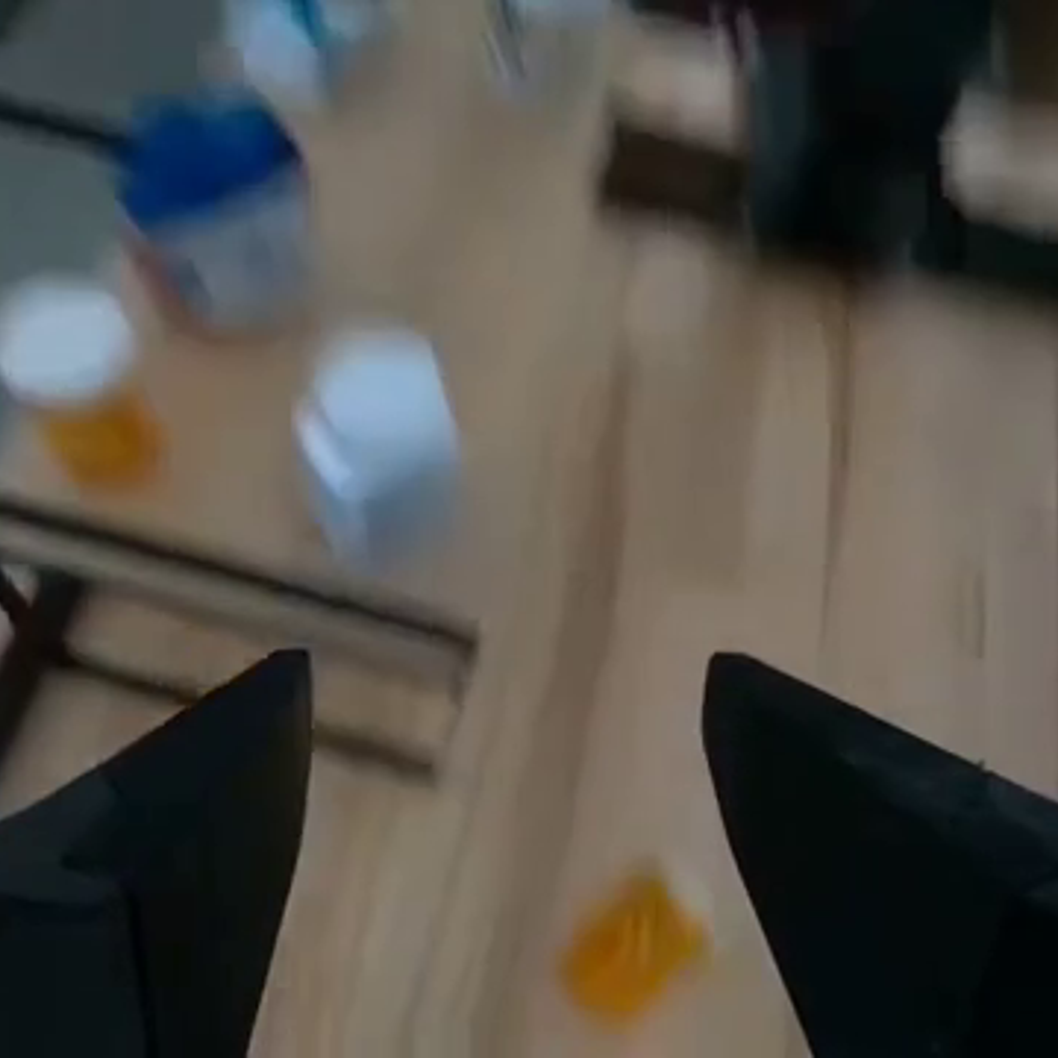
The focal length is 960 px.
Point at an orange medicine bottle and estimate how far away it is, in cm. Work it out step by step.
Pixel: (63, 342)
Edge pixels: (28, 408), (136, 354)
Span in the image = sqrt((136 - 28)**2 + (408 - 354)**2) = 121 px
Real span ~ 3.9 cm
Depth = focal length * real span / span in the image = 960 * 3.9 / 121 = 30.9 cm
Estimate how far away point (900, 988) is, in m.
0.072
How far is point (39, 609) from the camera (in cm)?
47.2
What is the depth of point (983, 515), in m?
0.569
